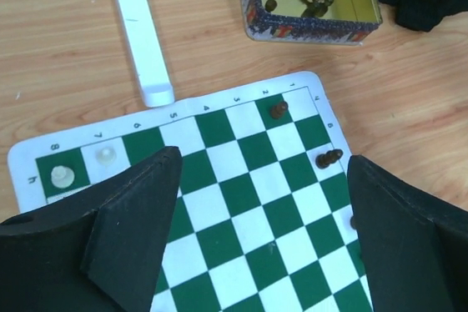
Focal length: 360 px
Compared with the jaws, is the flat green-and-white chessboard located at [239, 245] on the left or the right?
Left.

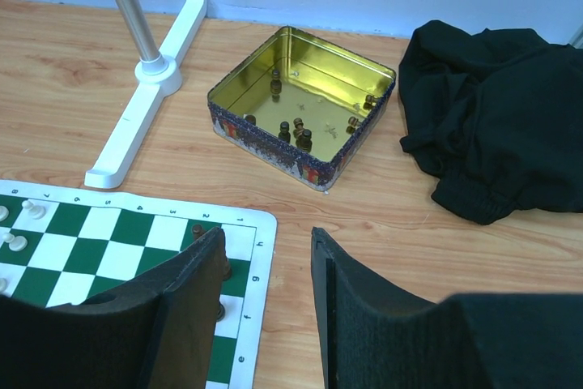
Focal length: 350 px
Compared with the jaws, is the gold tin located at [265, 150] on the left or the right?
Left.

